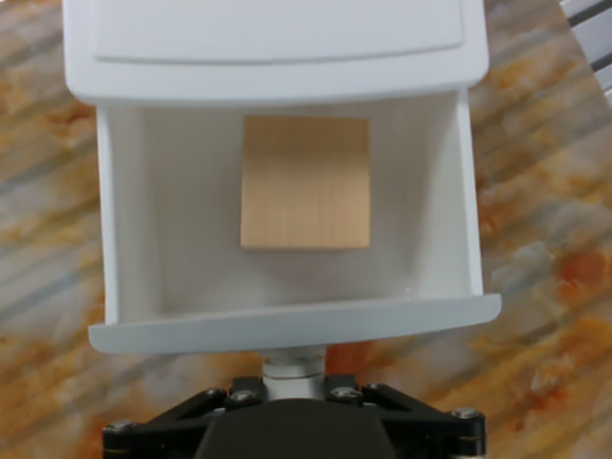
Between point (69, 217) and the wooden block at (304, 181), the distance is 0.220 metres.
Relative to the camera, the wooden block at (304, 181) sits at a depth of 0.268 metres.
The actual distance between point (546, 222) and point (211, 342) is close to 0.320 metres.
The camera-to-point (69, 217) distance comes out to 0.410 metres.
